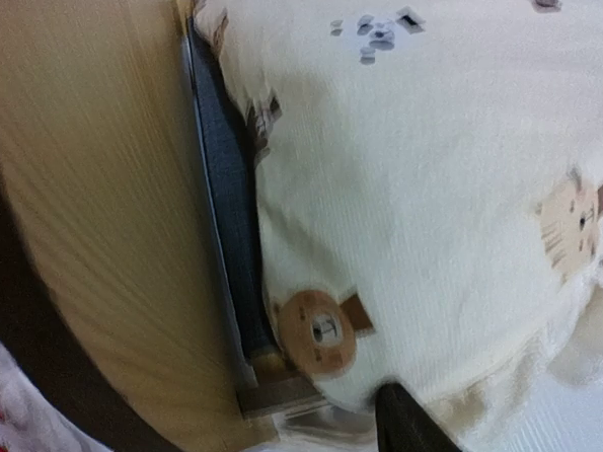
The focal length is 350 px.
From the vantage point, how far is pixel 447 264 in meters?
0.088

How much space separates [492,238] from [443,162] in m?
0.026

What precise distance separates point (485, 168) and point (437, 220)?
2.4 cm

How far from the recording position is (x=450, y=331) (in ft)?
0.285

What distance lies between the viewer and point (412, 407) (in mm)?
74

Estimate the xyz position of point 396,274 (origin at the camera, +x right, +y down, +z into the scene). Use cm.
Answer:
(2.5, 1.3, 8.8)

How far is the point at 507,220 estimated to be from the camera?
9.0 centimetres

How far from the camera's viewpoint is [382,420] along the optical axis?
0.083 metres

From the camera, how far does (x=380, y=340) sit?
0.087 m

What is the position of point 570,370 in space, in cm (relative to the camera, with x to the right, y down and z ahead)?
(18.0, 9.7, 16.8)

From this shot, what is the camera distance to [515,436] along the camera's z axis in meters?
0.154

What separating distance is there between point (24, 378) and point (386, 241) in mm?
247

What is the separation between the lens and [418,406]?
7.5cm

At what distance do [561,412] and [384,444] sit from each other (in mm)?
179
